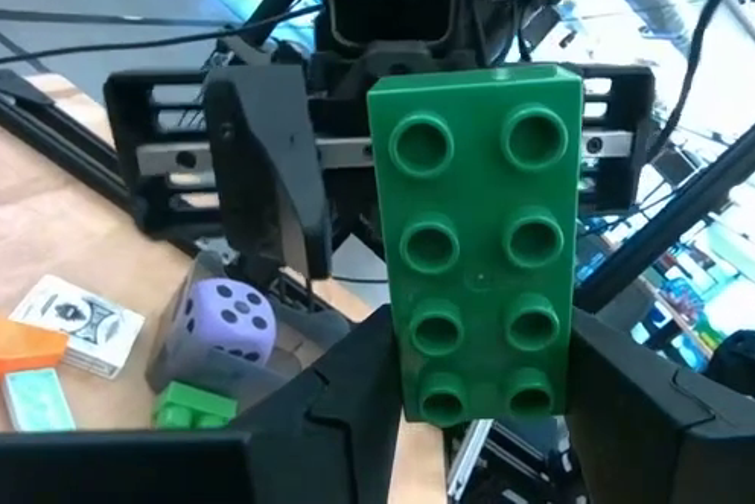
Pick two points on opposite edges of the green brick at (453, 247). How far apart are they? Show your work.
True span ≈ 3.2 cm
Edges: (387, 255), (576, 235)
Apparent span = √((576 − 387)² + (255 − 235)²) = 190 px
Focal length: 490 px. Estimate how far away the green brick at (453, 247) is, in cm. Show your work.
Depth = focal length × true span / apparent span = 490 × 3.2 / 190 = 8.3 cm
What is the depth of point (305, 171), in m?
0.130
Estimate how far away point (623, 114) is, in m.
0.189
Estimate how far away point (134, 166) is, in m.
0.158
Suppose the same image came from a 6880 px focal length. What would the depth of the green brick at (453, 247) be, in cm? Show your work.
Depth = focal length × true span / apparent span = 6880 × 3.2 / 190 = 115.9 cm
